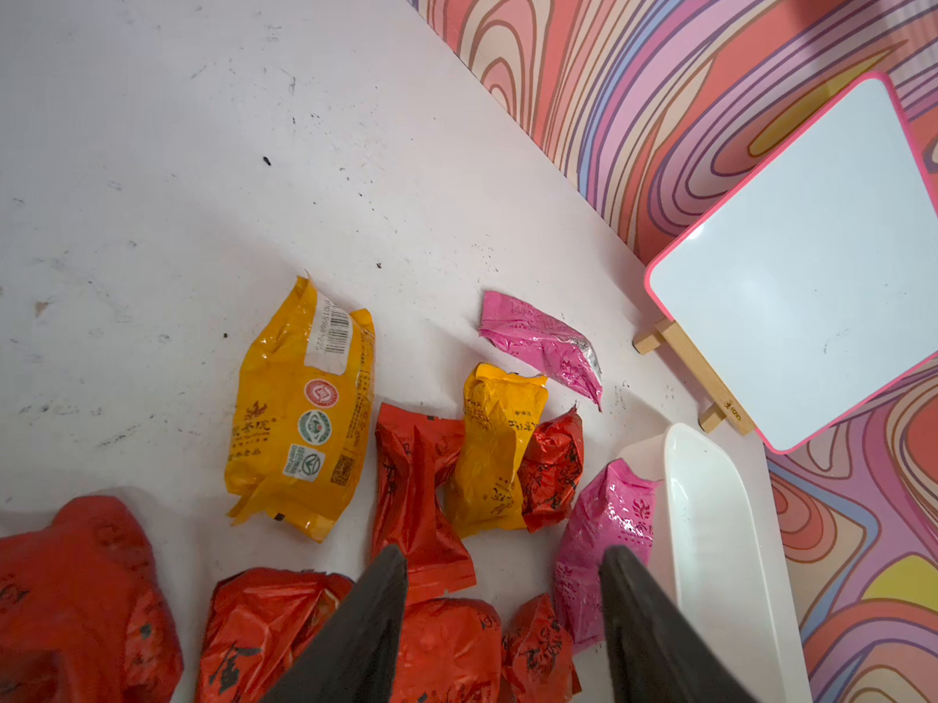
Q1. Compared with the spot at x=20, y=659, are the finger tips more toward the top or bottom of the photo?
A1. Top

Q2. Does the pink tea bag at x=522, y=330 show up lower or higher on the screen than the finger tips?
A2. Higher

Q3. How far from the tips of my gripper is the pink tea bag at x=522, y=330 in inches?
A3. 8.5 in

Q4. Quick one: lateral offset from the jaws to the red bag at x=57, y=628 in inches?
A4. Left: 4.9 in

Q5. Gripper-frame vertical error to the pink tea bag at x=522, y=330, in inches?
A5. Down: 1.5 in

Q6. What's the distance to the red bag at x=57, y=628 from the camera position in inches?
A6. 4.3 in

